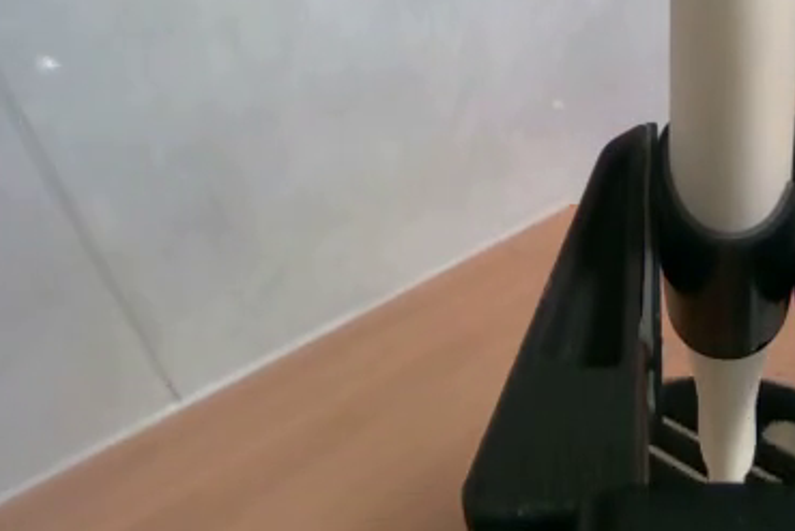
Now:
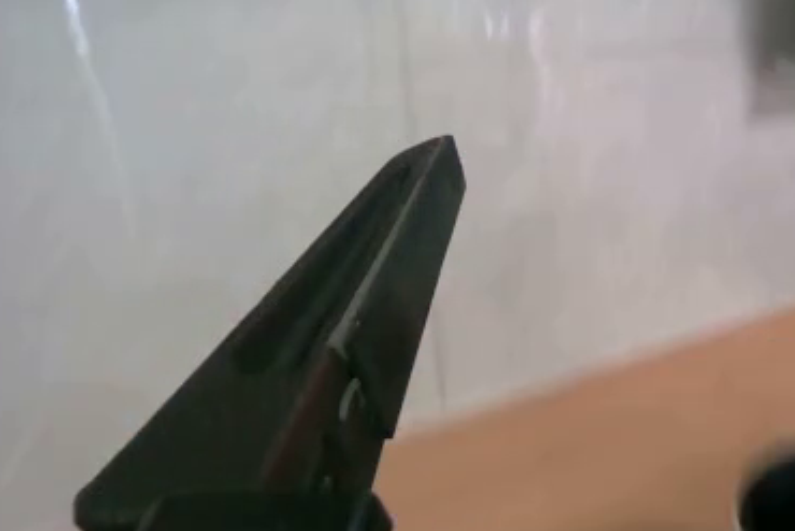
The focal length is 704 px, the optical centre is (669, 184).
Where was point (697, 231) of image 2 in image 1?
[498, 99]
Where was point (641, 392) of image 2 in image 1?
[458, 320]
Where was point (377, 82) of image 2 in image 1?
out of view
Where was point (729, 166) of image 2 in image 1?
[524, 6]
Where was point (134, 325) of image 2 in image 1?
out of view
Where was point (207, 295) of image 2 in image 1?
out of view
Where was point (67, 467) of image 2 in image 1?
out of view
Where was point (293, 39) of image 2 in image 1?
out of view
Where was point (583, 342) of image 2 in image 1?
[369, 272]
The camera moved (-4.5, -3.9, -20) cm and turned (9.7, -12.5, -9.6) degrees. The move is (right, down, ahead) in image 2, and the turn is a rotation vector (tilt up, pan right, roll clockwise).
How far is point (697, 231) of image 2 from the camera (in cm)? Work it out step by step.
In image 1: (498, 99)
Lens distortion: small
With the camera's turn undone = (498, 99) rotated by (-9.7, 12.5, 9.6) degrees = (661, 205)
Shift in x = 661 - 697 = -36 px
Pixels from centre = 661 - 669 = -8 px
Depth = (focal length * move right - pixels from centre * move ahead) / shift = (704 * (-4.5) - (-8) * (-20)) / (-36) = (-3168 - 160) / (-36) = -3328 / (-36) = 92.4 cm
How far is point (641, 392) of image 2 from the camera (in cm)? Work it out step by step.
In image 1: (458, 320)
Lens distortion: small
With the camera's turn undone = (458, 320) rotated by (-9.7, 12.5, 9.6) degrees = (582, 415)
Shift in x = 582 - 641 = -59 px
Pixels from centre = 582 - 669 = -87 px
Depth = (focal length * move right - pixels from centre * move ahead) / shift = (704 * (-4.5) - (-87) * (-20)) / (-59) = (-3168 - 1740) / (-59) = -4908 / (-59) = 83.2 cm
